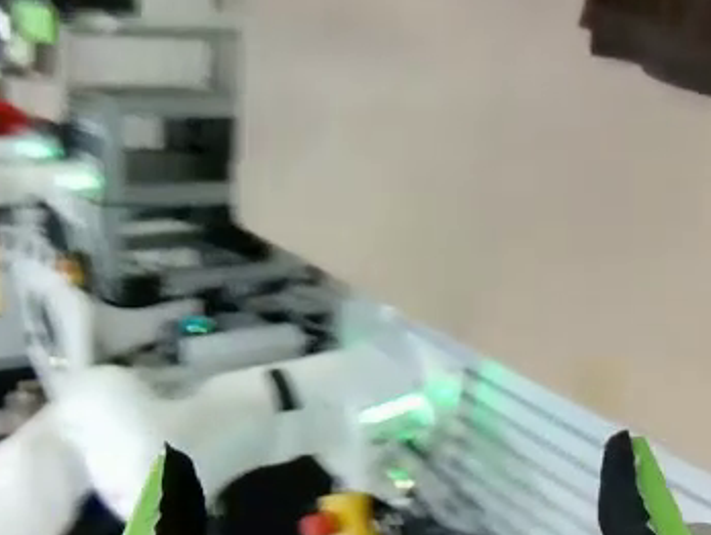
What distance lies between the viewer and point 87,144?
2.140m

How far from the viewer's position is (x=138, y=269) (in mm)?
2210

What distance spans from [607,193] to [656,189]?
0.132 feet

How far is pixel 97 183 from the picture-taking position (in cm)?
203.7

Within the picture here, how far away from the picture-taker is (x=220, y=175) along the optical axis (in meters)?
2.515

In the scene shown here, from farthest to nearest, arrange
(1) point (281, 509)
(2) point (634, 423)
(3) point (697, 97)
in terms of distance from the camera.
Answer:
(1) point (281, 509), (2) point (634, 423), (3) point (697, 97)

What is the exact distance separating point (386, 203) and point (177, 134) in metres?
2.131

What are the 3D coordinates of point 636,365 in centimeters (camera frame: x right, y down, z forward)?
(18.3, 6.5, 46.4)

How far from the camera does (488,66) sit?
55.5 centimetres

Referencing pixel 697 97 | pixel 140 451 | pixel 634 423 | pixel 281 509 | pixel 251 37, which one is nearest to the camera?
pixel 697 97

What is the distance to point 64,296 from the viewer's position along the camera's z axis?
7.477ft

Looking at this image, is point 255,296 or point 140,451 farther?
point 255,296

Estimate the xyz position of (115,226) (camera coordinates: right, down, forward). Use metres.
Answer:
(-0.686, -0.114, 2.075)

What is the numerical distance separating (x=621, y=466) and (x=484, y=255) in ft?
1.516

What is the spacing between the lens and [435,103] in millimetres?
612

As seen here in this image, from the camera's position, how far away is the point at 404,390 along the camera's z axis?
2.812 ft

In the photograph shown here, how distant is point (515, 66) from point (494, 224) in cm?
12.0

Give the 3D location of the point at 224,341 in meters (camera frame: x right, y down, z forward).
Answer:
(-0.413, 0.233, 2.336)

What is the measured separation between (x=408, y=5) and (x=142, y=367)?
192.7 cm

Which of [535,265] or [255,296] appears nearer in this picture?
[535,265]

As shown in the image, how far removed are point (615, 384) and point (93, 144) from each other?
192.2cm

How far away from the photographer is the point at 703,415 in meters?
0.422

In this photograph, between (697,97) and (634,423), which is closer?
(697,97)
